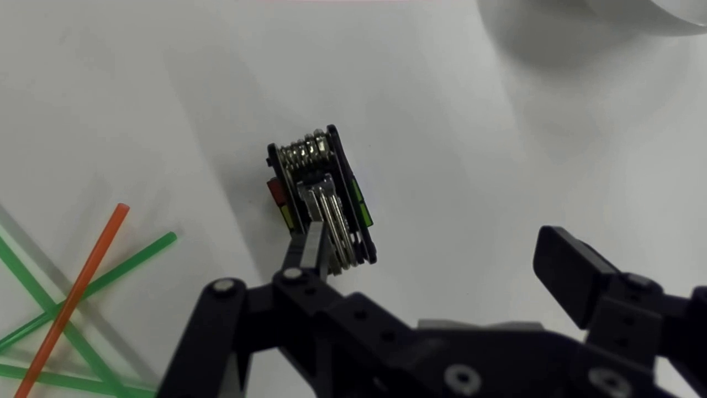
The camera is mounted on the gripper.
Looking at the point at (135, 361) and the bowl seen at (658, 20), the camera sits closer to the bowl seen at (658, 20).
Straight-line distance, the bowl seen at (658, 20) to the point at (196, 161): thirty-two centimetres.
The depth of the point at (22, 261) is twenty-nine centimetres.
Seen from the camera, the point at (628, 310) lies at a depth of nine centimetres.
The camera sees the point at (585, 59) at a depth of thirty centimetres.
